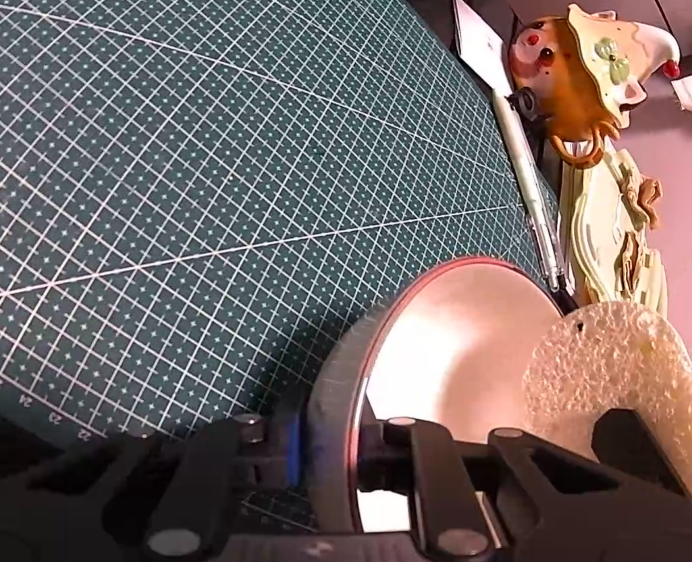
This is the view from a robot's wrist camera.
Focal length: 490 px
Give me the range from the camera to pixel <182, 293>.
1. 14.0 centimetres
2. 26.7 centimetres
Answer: 1. 14.0 centimetres
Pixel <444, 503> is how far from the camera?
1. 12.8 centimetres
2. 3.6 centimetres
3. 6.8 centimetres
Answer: 3. 6.8 centimetres
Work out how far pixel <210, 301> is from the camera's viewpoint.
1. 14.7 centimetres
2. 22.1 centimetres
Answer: 1. 14.7 centimetres
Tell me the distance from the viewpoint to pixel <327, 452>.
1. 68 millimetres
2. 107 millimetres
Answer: 2. 107 millimetres
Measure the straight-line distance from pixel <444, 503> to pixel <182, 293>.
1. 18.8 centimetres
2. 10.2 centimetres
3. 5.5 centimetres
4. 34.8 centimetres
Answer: 2. 10.2 centimetres
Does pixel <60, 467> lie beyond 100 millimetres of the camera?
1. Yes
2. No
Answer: 2. No
